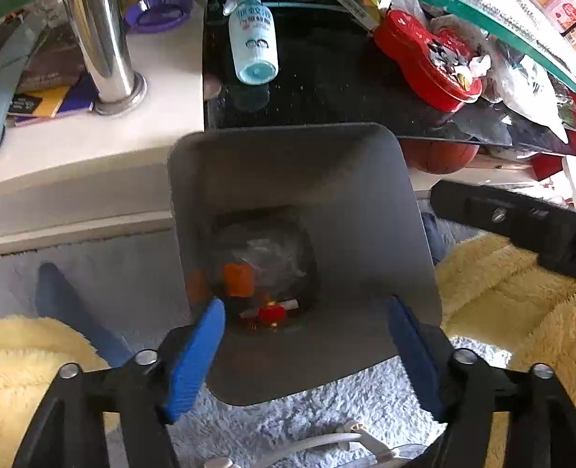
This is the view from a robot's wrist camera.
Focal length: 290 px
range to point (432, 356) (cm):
7.4
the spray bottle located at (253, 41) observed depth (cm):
21.2
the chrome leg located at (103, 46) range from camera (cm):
13.9
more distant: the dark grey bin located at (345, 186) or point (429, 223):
point (429, 223)
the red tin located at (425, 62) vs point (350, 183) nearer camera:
point (350, 183)
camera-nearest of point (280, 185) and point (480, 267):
point (280, 185)
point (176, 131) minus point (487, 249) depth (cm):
-6.8
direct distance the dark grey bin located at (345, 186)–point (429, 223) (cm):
34.7
